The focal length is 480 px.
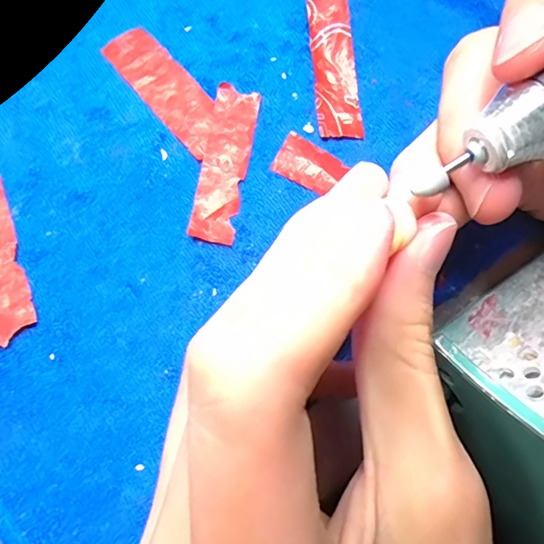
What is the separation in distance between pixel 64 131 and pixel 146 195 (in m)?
0.04

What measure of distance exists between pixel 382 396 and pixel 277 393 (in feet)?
0.15

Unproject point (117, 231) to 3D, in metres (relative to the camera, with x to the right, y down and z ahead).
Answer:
(-0.052, -0.014, 0.161)

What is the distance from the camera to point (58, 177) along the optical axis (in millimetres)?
164

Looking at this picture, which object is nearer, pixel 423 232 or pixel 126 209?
pixel 423 232

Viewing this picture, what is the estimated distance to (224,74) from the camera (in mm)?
178

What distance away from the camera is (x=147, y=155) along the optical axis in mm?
168

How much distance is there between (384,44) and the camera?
186 millimetres

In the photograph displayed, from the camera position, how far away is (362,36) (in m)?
0.19

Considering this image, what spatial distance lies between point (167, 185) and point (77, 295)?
1.88 inches

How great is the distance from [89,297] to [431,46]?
0.523ft

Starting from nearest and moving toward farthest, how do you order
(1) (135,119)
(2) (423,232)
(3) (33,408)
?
(2) (423,232), (3) (33,408), (1) (135,119)

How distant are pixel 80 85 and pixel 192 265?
0.08 metres

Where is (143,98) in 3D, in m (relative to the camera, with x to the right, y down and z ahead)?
(-0.047, -0.063, 0.174)

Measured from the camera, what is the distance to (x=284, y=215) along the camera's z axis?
0.17 meters

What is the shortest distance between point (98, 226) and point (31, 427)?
0.07 meters

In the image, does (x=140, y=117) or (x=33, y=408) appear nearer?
(x=33, y=408)

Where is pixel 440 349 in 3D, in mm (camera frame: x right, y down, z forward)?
(52, 24, 146)

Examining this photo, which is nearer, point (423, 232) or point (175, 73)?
point (423, 232)

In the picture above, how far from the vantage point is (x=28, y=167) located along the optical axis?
164 millimetres

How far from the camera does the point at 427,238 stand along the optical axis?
0.11 metres

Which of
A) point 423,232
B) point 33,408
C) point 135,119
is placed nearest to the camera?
point 423,232

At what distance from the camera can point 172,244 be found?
16.1 centimetres
